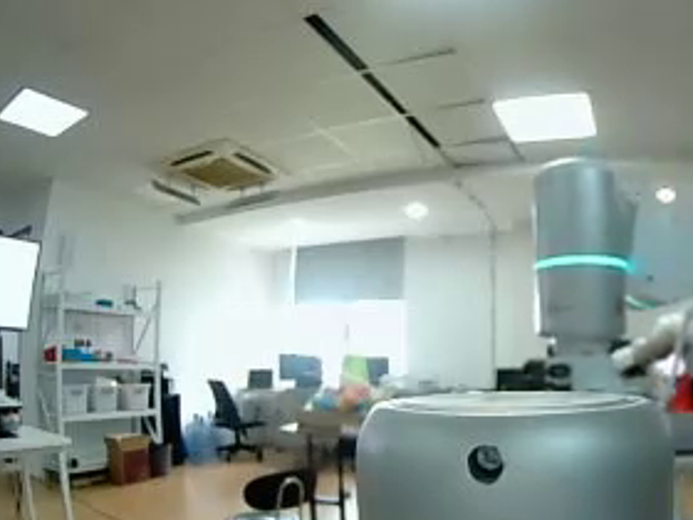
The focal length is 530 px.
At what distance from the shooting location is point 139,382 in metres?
4.622

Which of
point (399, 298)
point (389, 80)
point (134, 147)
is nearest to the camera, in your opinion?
point (389, 80)

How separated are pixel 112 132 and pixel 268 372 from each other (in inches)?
122.30

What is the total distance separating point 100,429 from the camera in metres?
4.199

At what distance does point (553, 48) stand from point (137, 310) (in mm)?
4140

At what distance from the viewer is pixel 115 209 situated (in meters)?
4.861

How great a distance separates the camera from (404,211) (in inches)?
197.48

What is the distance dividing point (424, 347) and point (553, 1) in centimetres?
355.7

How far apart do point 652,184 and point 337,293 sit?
326.1 cm

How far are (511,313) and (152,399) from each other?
354.2 cm

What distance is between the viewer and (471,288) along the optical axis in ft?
16.080

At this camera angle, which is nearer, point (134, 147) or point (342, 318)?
point (134, 147)

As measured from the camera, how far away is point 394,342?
5.124m

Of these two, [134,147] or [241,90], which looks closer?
[241,90]

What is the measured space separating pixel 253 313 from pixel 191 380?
1.100 meters

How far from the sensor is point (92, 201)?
183.57 inches

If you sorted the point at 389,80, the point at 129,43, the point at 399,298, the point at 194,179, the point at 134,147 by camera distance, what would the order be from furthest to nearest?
the point at 399,298 > the point at 194,179 > the point at 134,147 > the point at 389,80 > the point at 129,43

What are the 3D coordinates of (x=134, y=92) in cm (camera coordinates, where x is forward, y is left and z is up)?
(308.3, 143.1, 106.8)

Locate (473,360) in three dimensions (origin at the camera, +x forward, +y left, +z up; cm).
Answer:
(473.8, -118.1, -93.9)

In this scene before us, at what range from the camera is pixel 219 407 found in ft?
17.275

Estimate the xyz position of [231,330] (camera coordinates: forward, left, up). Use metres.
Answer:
(5.723, 1.303, -0.728)

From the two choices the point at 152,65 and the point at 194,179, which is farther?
the point at 194,179

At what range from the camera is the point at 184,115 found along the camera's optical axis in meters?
3.419
